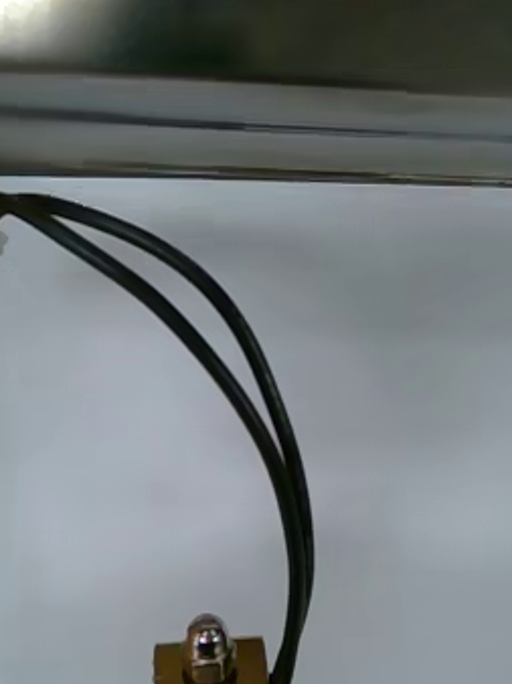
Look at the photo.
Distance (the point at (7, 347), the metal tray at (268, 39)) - 6.1 cm
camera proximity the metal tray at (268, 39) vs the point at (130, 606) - the metal tray at (268, 39)
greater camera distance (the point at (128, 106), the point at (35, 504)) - the point at (35, 504)
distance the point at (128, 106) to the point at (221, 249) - 3.3 cm
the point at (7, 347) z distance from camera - 12.1 cm
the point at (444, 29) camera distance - 9.0 cm
